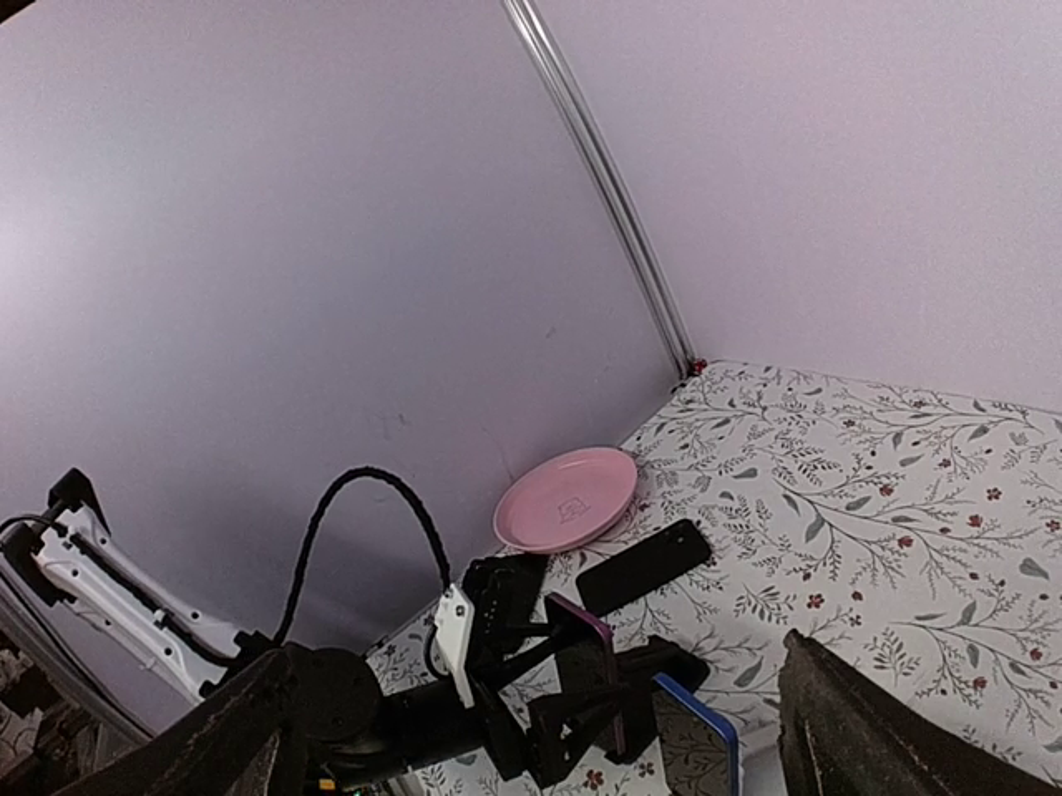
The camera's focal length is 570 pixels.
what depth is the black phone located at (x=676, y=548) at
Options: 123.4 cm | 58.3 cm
58.3 cm
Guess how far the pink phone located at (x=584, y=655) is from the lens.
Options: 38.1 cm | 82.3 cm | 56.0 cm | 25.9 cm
38.1 cm
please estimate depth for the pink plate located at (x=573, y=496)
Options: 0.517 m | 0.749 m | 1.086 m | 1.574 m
0.749 m
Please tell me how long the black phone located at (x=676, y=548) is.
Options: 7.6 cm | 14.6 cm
14.6 cm
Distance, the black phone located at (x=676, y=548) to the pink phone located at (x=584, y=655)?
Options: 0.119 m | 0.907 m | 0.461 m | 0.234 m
0.234 m
